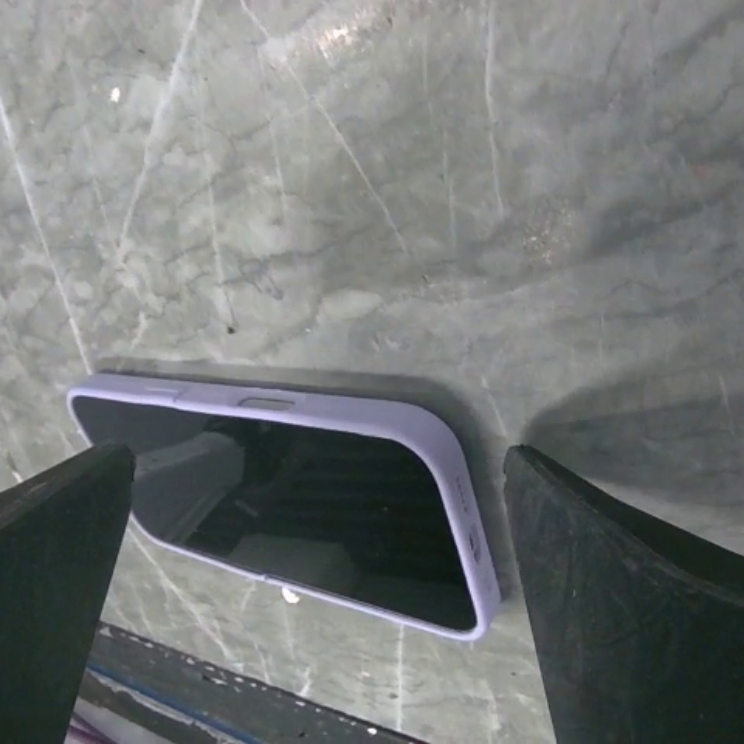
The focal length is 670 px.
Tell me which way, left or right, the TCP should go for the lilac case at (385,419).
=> Confirmed: right.
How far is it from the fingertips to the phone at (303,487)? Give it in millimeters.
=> Estimated at 44 mm.
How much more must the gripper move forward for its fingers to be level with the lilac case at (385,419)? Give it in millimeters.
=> Looks like 12 mm.
